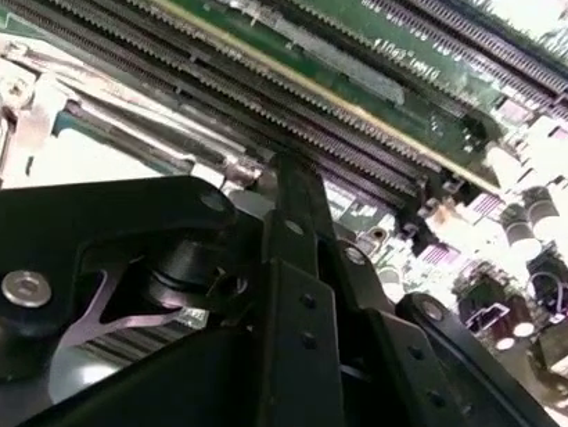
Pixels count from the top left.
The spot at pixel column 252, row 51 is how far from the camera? Roughly 10.8 cm
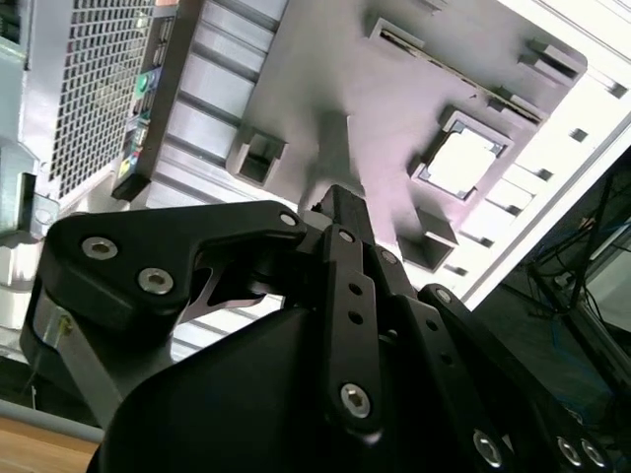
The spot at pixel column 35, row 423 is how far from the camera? Roughly 82.0 cm
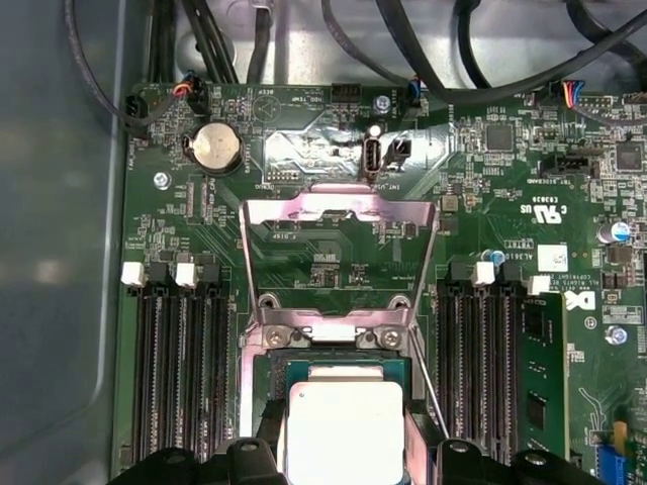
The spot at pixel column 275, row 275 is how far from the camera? Roughly 17.1 cm
